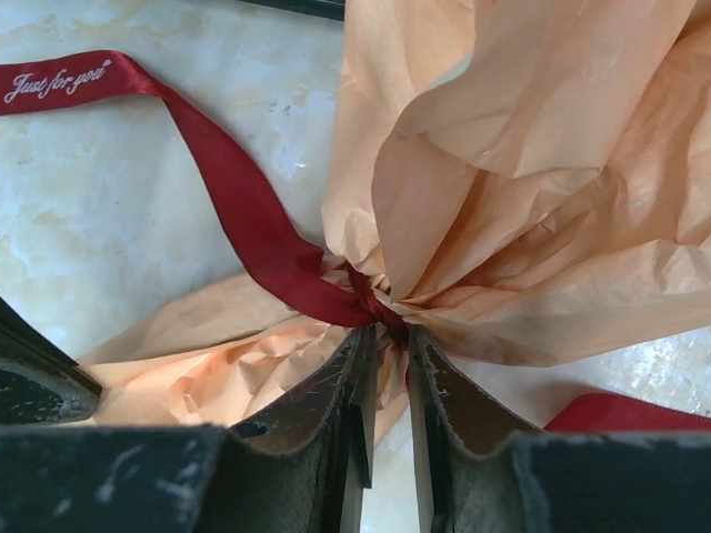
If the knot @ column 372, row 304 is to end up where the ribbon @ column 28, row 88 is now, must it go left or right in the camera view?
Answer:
left
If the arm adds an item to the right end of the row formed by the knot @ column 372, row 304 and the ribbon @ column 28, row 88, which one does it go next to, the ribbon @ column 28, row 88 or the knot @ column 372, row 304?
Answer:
the knot
